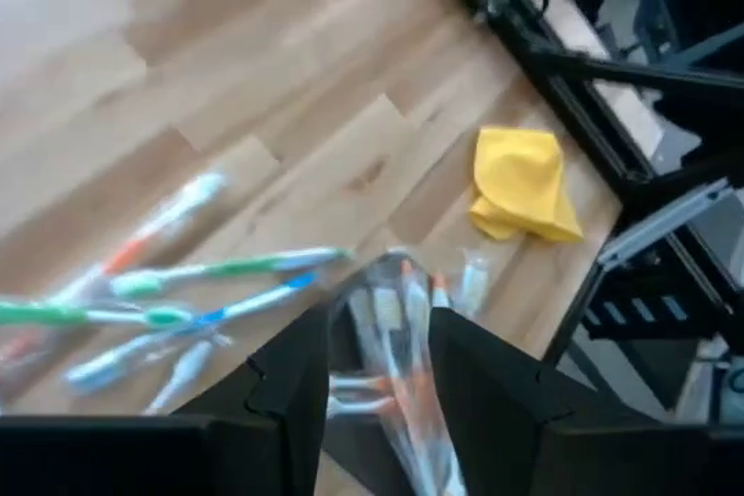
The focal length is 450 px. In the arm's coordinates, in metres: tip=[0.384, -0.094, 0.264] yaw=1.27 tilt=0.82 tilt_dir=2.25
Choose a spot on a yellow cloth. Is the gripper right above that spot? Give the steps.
Yellow cloth: at (520, 182)
Where the gripper would land: (170, 369)
Offset right in the picture ≈ 0.324 m
Offset up in the picture ≈ 0.198 m
Picture right, in the arm's axes = (cos(yaw), sin(yaw)) = (cos(1.27), sin(1.27)) = (0.296, 0.955)
Picture up, in the arm's axes = (-sin(yaw), cos(yaw)) = (-0.955, 0.296)
Move = offset right · picture right + offset up · picture up = 0.324 · (0.296, 0.955) + 0.198 · (-0.955, 0.296) = (-0.093, 0.368) m
Target = tip + move = (0.384, -0.094) + (-0.093, 0.368) = (0.291, 0.274) m
Distance to move = √((-0.093)² + 0.368²) = 0.380 m
Lined up (within 0.02 m)? 0.380 ≥ 0.02, so no
